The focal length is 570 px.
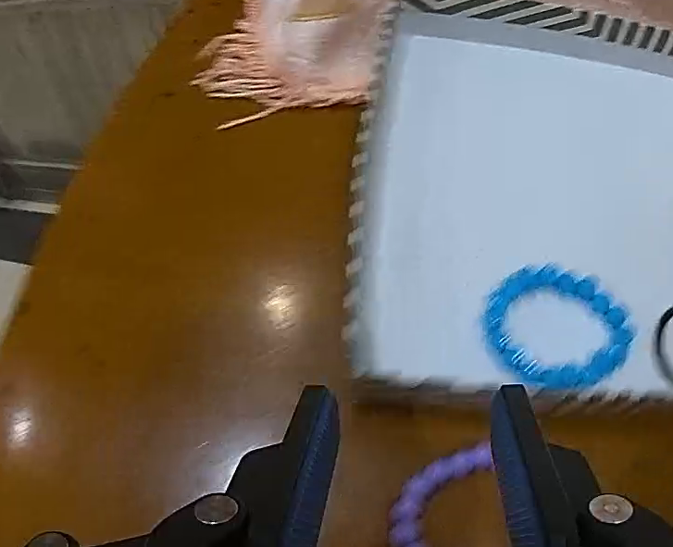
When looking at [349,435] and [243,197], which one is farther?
[243,197]

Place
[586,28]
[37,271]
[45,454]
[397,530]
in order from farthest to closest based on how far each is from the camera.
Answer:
[586,28], [37,271], [45,454], [397,530]

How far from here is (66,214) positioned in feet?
0.914

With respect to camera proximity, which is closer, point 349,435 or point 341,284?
point 349,435

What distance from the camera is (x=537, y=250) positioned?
0.828ft

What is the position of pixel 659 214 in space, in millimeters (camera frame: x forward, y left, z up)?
(260, -167, 30)

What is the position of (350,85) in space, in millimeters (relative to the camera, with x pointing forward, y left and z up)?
(307, -6, 105)

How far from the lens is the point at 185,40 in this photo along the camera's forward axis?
0.345 m

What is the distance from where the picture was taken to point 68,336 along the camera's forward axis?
245mm

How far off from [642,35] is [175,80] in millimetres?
288

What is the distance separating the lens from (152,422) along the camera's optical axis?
0.224 metres

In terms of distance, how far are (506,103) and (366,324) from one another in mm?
154

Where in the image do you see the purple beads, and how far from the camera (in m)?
(449, 538), 0.197 m

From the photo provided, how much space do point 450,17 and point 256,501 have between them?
0.298 m

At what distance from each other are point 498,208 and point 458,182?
2.4 cm

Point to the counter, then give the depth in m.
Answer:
(158, 282), 0.257 m

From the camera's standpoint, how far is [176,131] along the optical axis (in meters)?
0.303

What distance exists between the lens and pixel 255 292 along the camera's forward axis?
25.3cm

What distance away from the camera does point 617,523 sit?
70mm
